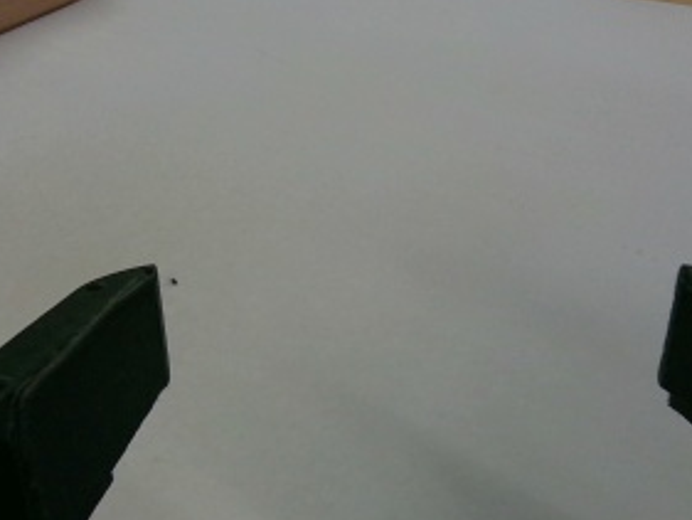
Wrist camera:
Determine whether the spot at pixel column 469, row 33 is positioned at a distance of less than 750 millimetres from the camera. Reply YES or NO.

YES

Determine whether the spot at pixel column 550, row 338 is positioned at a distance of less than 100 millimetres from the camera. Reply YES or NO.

NO

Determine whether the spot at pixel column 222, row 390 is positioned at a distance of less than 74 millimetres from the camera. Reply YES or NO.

NO

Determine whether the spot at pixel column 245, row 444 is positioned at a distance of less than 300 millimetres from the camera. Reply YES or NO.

YES

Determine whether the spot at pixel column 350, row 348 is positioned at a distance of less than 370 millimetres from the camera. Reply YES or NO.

YES

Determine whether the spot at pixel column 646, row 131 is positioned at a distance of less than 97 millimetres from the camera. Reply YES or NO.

NO

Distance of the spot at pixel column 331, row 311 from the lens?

roughly 189 millimetres

